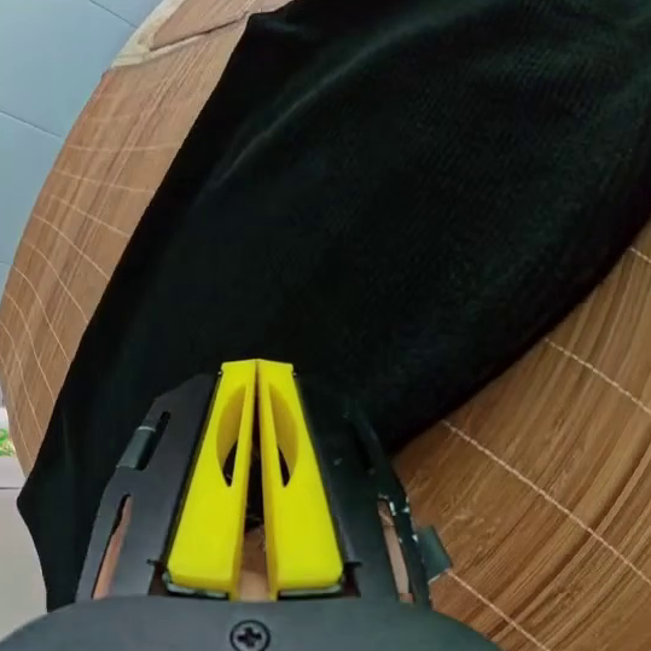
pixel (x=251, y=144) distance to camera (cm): 26
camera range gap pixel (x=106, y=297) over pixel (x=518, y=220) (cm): 14
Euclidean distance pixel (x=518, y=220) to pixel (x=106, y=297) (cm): 35
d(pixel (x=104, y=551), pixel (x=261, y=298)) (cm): 19
